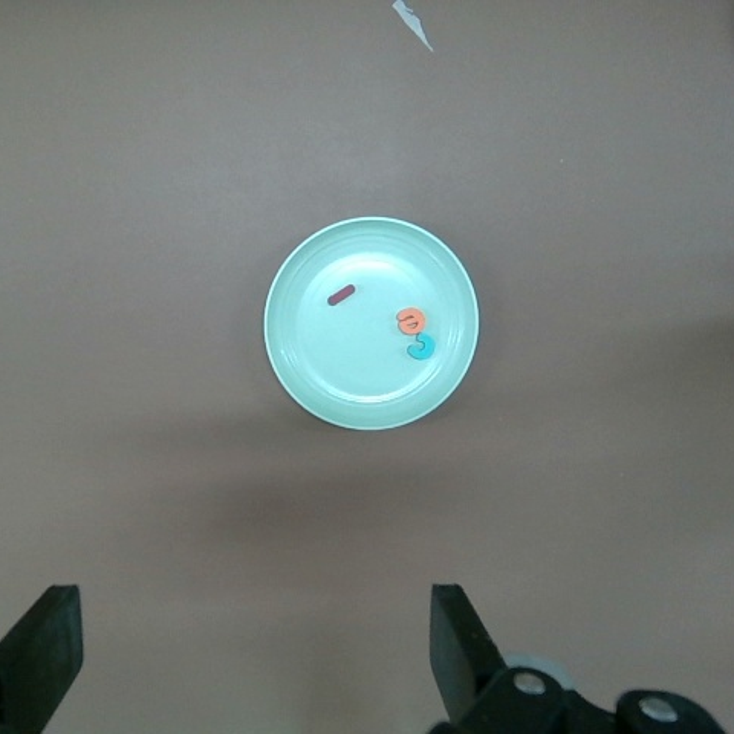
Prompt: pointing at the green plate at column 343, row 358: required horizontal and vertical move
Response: 0.056 meters to the right and 0.041 meters up should do it.

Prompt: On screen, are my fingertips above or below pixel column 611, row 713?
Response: In the image, the fingertips are above pixel column 611, row 713.

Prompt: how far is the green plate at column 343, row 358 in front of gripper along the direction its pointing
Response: Still 0.412 meters.

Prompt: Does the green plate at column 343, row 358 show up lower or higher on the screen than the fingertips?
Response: The green plate at column 343, row 358 is higher in the picture.

